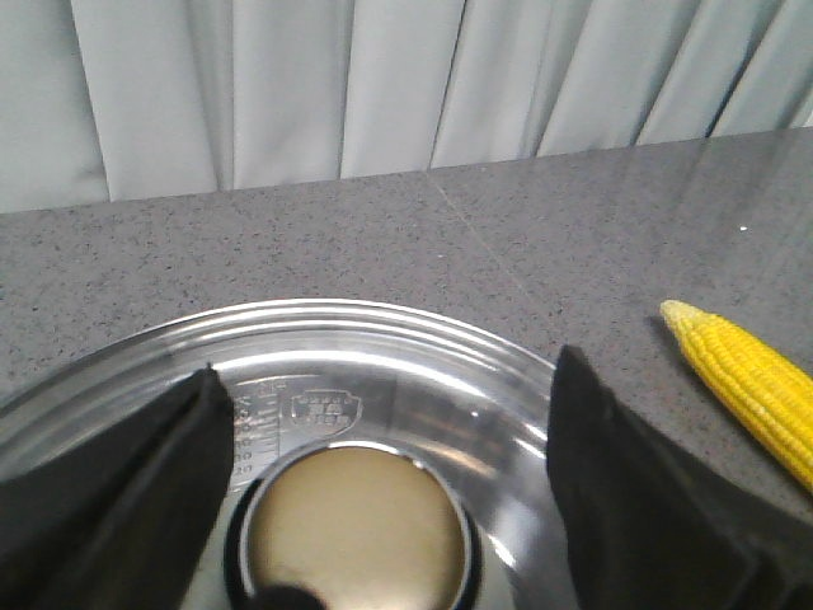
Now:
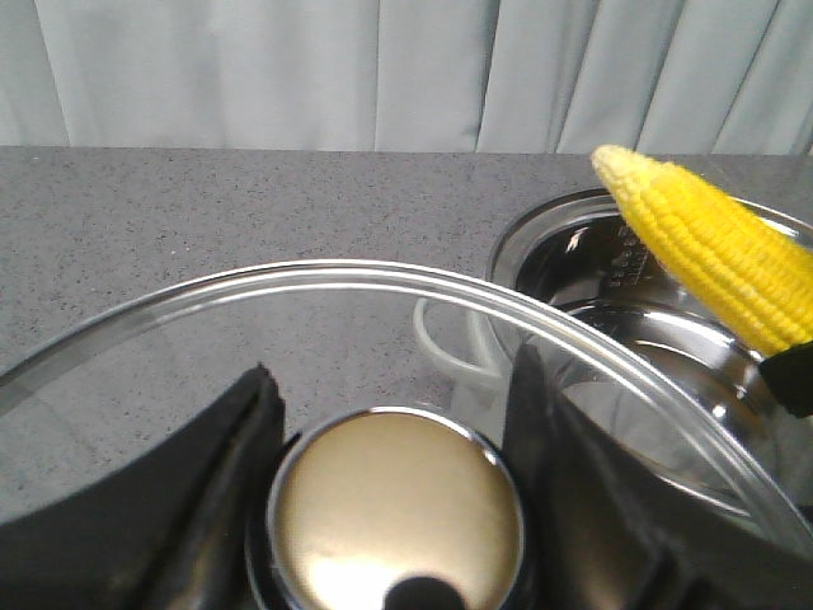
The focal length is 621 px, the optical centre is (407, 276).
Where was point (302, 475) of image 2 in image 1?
moved
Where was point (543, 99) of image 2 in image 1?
[190, 120]
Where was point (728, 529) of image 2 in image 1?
on the gripper
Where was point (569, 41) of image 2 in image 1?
[204, 37]
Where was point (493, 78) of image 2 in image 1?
[97, 95]
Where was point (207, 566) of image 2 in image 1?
on the gripper
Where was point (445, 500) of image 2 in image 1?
moved
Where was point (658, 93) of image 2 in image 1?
[350, 101]
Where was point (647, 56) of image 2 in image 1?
[325, 54]
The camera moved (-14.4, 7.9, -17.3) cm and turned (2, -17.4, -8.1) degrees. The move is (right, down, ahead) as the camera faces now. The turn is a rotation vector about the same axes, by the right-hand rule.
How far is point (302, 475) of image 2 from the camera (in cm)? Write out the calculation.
Same point in image 1: it moved, so can't triangulate
Estimated depth ≈ 9.8 cm
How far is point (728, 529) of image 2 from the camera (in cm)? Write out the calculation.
Same point in image 1: it moves with the camera, so can't triangulate
Estimated depth ≈ 7.4 cm
